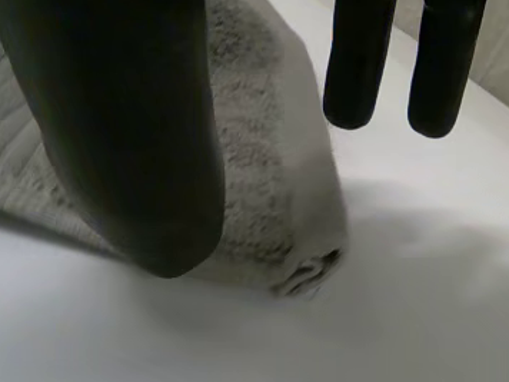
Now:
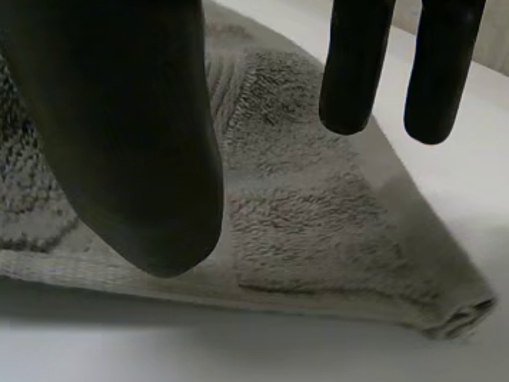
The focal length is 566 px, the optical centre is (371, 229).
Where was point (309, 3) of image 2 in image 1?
out of view
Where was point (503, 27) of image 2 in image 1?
[490, 41]
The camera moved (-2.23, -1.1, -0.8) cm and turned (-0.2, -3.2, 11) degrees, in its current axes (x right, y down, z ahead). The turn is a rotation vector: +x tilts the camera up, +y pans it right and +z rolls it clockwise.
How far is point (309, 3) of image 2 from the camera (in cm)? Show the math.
Same point in image 1: out of view, so can't triangulate
Depth ≈ 67.6 cm
